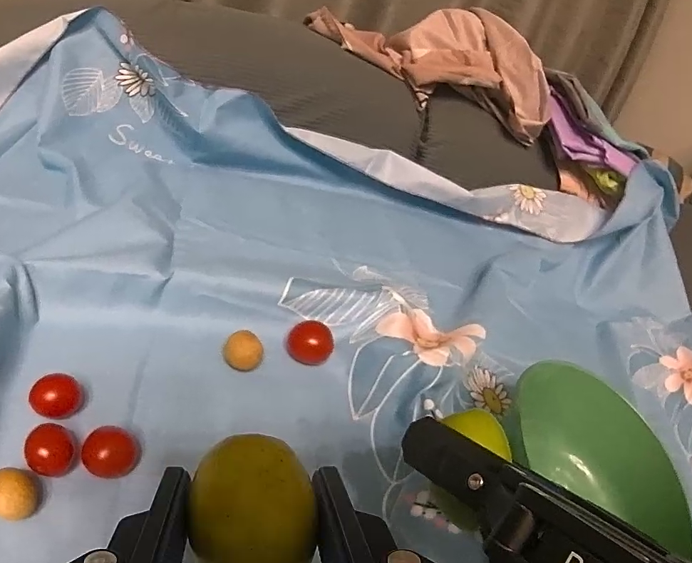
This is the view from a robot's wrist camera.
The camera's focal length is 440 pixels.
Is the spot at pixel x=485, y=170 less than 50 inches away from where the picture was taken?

yes

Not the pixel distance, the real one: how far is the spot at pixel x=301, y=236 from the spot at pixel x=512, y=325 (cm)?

roughly 25.4 centimetres

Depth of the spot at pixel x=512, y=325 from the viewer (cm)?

Somewhere near 47.8 centimetres.

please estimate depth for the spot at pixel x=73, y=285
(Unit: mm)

Around 254 millimetres.

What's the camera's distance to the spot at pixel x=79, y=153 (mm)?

Its depth is about 410 millimetres.

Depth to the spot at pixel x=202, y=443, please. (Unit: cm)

It's 22.7 centimetres away.

